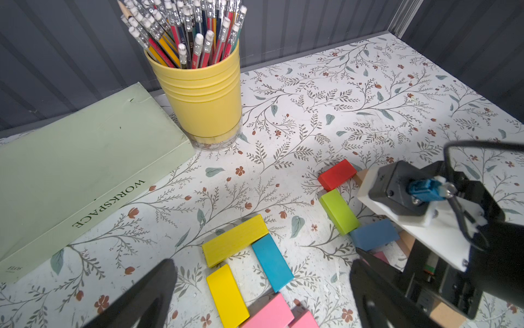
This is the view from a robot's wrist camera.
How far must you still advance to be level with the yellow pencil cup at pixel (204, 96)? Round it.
18 cm

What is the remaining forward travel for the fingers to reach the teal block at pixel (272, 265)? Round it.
9 cm

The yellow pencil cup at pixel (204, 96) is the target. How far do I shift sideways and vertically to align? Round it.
Left by 7 cm, then up by 5 cm

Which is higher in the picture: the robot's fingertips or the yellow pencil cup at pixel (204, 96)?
The yellow pencil cup at pixel (204, 96)

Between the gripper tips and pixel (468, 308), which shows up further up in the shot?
The gripper tips

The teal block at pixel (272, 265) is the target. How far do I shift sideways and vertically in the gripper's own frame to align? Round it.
Right by 1 cm, then down by 13 cm

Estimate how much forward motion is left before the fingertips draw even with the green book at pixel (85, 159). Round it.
18 cm

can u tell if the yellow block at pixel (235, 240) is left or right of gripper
Left

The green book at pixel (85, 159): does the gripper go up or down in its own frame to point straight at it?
Down

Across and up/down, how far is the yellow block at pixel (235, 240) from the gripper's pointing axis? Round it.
Left by 4 cm, then down by 11 cm

